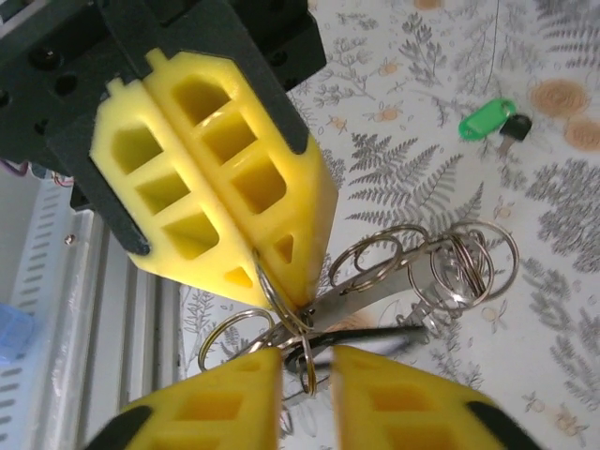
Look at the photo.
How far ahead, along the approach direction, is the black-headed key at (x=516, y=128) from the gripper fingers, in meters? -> 0.210 m
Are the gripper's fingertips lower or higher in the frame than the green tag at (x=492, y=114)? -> Lower
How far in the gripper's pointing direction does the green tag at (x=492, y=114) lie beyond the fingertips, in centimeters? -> 22.3 cm
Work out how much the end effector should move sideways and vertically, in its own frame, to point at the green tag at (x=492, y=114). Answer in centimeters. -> Right: 14.9 cm and up: 2.9 cm
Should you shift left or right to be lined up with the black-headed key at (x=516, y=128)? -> Right
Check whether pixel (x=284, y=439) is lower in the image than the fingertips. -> Yes
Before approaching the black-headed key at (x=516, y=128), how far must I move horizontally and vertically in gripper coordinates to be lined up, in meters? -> Right: 0.163 m and up: 0.021 m
